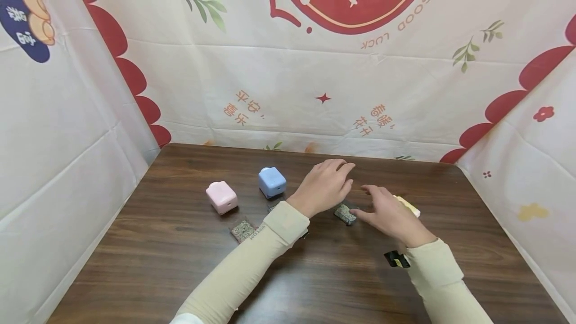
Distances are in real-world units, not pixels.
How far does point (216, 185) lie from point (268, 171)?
0.138 meters

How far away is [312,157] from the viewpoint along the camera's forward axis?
0.752m

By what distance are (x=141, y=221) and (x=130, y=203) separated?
7.9 cm

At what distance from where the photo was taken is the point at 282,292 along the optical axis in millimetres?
436

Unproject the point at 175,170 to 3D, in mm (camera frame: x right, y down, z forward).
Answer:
(-313, 27, 647)

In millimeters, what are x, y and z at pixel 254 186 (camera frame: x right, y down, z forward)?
(-72, 79, 614)

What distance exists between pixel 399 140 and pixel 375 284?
456 mm

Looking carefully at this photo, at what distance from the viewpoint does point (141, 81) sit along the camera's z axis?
54.9cm

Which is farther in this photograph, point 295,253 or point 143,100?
point 143,100

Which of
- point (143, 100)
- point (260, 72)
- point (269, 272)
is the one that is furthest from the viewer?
point (143, 100)

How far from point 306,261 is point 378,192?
0.229 meters

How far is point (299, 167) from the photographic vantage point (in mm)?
677

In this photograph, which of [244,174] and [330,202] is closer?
[330,202]

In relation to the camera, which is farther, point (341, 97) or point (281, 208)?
point (341, 97)

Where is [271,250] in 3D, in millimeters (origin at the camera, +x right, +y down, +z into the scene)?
(-14, 161, 352)

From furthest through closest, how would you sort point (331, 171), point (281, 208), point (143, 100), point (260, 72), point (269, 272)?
point (143, 100) > point (260, 72) > point (269, 272) > point (331, 171) > point (281, 208)

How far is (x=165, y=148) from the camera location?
0.721m

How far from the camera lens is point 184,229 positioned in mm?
521

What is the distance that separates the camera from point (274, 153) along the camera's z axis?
0.738m

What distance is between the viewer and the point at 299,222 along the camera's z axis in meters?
0.363

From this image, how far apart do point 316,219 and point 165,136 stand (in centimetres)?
55.8

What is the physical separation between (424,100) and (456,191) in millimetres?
330

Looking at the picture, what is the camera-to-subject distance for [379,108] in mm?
592
